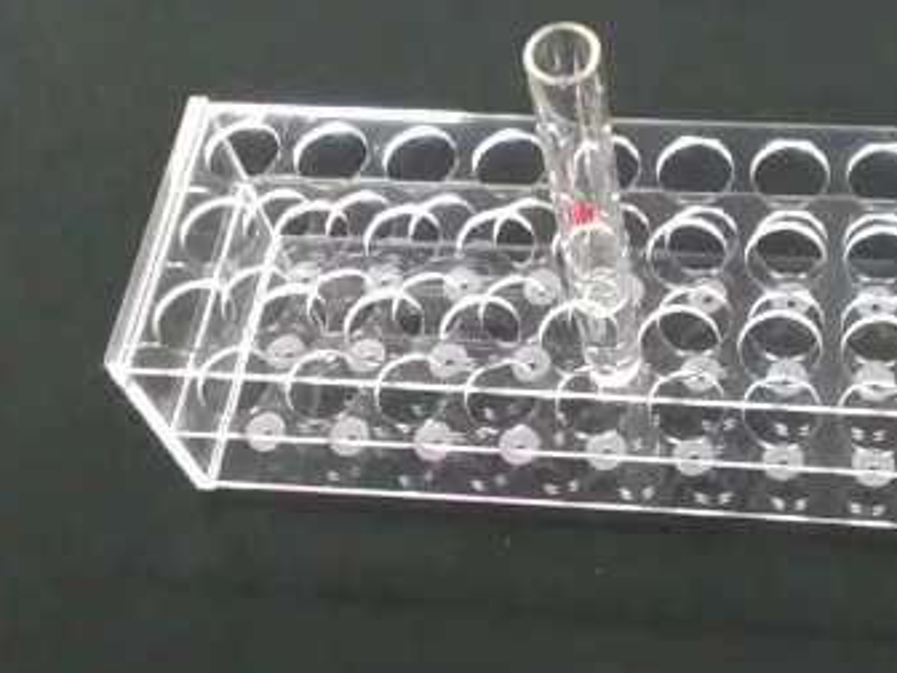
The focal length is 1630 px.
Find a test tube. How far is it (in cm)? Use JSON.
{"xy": [559, 57], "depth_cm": 34.5}
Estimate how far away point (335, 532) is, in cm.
44.0
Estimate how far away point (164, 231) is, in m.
0.412
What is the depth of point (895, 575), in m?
0.421
